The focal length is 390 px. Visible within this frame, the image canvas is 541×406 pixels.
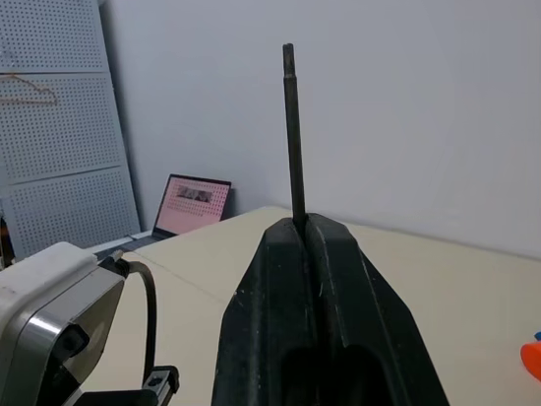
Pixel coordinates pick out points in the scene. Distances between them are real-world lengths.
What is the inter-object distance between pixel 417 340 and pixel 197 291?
20.94 inches

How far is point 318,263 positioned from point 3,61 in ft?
4.432

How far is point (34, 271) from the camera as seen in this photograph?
120 mm

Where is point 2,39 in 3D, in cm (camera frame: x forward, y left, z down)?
(107.6, 77.9, -47.4)

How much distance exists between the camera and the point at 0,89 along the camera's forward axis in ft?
3.579

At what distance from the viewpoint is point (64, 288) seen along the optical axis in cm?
12.2

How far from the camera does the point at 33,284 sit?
11.5 centimetres

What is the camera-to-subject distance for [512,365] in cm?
38.1

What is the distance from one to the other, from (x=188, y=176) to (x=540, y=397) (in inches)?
39.56

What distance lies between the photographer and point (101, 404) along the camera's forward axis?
0.143 meters

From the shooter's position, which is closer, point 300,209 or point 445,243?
point 300,209

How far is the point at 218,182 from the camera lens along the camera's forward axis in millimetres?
1086

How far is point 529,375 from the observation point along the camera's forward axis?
367 mm

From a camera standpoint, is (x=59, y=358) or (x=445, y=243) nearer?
(x=59, y=358)

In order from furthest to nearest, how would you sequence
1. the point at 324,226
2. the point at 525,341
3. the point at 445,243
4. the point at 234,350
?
the point at 445,243, the point at 525,341, the point at 324,226, the point at 234,350

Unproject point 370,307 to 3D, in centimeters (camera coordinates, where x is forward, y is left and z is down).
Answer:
(6.4, -1.6, 1.7)

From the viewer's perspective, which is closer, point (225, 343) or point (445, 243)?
point (225, 343)

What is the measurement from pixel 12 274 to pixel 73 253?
0.022 meters

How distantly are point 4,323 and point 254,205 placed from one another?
90.3cm

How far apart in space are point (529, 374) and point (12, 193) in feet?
4.310

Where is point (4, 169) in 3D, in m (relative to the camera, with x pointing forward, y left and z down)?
(1.128, 0.803, -0.102)

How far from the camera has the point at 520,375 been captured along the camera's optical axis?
36.7 cm

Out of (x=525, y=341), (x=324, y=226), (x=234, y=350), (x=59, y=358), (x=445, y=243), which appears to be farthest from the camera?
(x=445, y=243)
